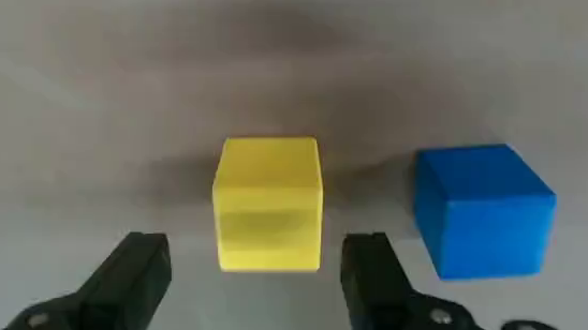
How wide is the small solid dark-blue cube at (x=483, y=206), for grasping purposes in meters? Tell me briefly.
About 0.067 metres.

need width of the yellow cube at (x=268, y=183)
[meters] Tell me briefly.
0.047 metres wide.

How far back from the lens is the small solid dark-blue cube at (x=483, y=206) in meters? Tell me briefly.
Close to 0.183 metres.

